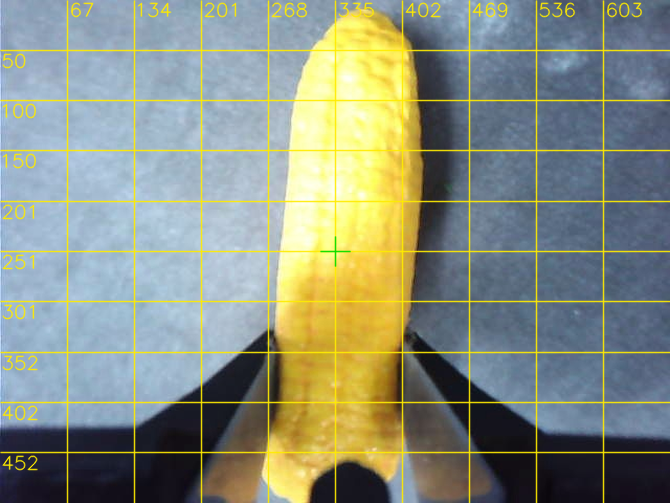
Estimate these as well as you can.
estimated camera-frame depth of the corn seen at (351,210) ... 11.3 cm
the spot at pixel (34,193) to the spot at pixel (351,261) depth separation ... 5.2 cm
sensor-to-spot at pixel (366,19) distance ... 12.1 cm
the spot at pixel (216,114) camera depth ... 15.4 cm
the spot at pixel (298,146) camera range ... 11.7 cm
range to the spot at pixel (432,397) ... 9.7 cm
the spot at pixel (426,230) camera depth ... 14.9 cm
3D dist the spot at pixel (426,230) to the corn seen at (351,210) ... 4.4 cm
